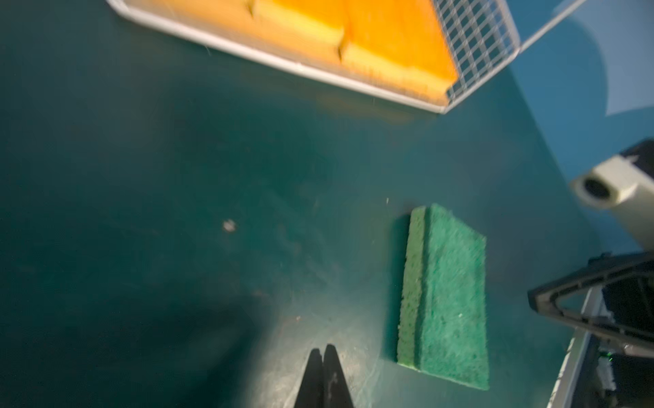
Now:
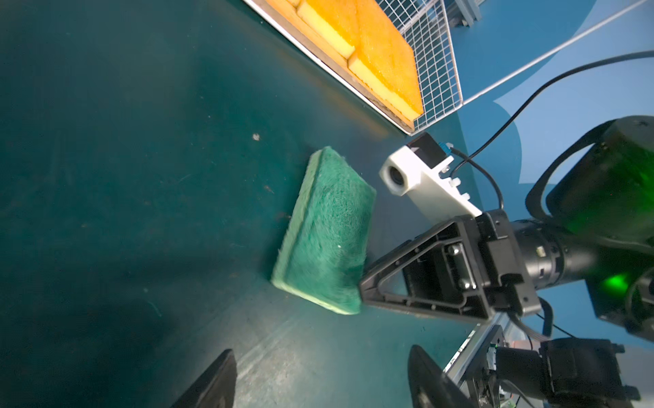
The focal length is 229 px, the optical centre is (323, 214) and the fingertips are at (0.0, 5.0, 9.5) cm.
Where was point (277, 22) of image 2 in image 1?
[227, 39]
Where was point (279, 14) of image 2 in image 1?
[228, 28]
